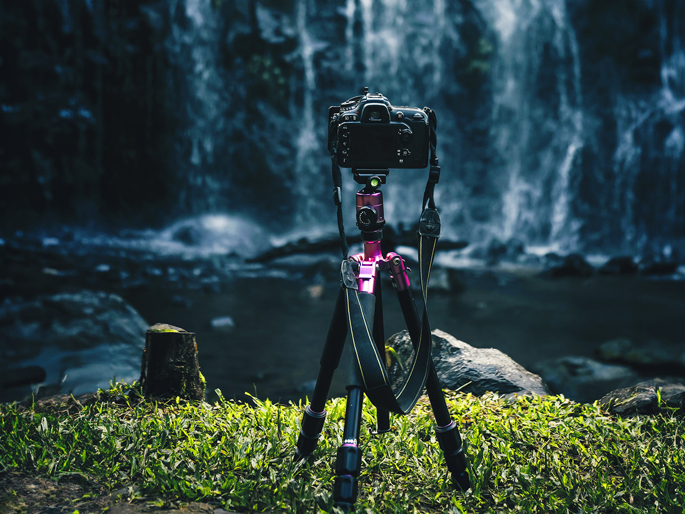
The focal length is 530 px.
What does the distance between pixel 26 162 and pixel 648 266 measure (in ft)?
51.5

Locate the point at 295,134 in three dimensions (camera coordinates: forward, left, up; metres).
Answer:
(16.31, 1.40, 3.73)

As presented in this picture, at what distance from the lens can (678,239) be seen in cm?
1406

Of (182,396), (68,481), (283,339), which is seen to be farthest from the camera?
(283,339)

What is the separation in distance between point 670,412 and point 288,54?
1511 centimetres

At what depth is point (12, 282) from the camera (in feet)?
27.8

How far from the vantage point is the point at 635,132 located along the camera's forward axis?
48.2ft

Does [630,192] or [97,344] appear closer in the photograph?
[97,344]

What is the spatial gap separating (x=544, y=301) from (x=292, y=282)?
459 centimetres

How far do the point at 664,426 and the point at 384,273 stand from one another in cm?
192

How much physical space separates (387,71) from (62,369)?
43.6 feet

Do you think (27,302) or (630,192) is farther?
(630,192)

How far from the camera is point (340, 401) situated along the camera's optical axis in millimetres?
3155

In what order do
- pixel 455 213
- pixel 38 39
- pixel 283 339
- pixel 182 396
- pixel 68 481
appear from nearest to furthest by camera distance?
1. pixel 68 481
2. pixel 182 396
3. pixel 283 339
4. pixel 38 39
5. pixel 455 213

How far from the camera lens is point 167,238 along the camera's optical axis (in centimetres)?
1467

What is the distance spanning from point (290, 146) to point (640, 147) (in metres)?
10.2

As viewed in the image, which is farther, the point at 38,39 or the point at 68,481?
the point at 38,39

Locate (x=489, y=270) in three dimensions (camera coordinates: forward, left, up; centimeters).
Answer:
(1158, -327, -30)

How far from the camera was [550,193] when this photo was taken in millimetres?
15695

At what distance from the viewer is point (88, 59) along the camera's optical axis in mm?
14562

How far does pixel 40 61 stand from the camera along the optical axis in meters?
14.2

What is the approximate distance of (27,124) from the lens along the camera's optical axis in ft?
47.7

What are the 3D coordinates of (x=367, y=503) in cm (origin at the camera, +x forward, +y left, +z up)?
(219, -11, -102)
